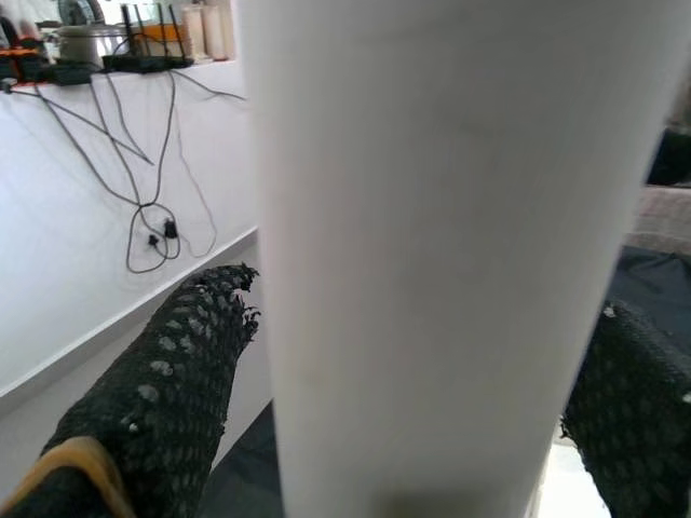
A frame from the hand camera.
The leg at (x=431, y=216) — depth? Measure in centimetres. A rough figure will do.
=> The leg at (x=431, y=216) sits about 4 centimetres away.
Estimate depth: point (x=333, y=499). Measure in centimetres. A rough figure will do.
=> Maybe 7 centimetres.
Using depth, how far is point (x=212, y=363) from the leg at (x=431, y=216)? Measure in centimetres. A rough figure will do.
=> Roughly 5 centimetres in a straight line.
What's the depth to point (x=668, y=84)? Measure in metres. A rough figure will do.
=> The camera is 0.04 metres from point (x=668, y=84).
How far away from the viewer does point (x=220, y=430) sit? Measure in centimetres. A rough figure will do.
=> Around 7 centimetres.
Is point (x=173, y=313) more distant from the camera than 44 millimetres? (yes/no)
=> Yes
